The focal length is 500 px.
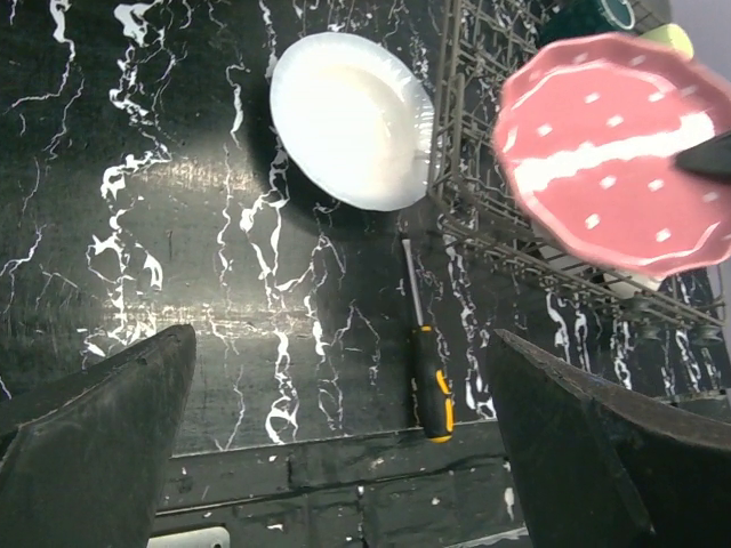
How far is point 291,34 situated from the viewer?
1.605 ft

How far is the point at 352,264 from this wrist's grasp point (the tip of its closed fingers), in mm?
309

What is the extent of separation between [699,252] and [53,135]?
464 millimetres

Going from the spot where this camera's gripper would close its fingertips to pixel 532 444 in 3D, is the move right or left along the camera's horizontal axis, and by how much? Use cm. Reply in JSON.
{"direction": "right", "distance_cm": 4.7}

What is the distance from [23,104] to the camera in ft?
1.14

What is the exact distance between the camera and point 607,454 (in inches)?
3.25

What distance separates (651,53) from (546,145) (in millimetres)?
115

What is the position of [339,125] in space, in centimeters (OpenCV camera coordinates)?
(-2.5, -14.1, 46.9)

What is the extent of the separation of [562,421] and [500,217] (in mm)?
487

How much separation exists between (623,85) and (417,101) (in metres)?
0.19

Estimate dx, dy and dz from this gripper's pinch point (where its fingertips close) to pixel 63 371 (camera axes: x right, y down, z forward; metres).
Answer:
(-0.193, 0.046, 0.169)

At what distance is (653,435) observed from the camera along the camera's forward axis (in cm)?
7.2

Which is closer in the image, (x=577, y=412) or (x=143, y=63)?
(x=577, y=412)

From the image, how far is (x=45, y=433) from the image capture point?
0.07 metres

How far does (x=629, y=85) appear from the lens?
0.39m

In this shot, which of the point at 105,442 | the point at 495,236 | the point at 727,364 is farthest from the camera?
the point at 727,364

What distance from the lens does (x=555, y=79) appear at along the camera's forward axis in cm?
38.8

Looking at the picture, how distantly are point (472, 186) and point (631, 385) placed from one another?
12.79 inches

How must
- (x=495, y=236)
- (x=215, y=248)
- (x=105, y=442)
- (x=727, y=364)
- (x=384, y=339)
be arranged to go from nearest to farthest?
(x=105, y=442) → (x=215, y=248) → (x=384, y=339) → (x=495, y=236) → (x=727, y=364)

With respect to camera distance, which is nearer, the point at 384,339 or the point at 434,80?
the point at 384,339

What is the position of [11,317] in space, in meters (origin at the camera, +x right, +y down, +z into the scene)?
(-0.231, 0.029, 0.311)

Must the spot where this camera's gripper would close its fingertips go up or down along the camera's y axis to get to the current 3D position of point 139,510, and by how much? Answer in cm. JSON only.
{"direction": "down", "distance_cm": 3.5}

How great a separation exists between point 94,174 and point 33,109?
0.06 meters

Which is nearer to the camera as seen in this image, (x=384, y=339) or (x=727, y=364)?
(x=384, y=339)

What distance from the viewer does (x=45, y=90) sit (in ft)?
1.17

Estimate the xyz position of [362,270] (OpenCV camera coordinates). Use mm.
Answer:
(-3, -4, 461)

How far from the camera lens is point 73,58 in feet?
1.22
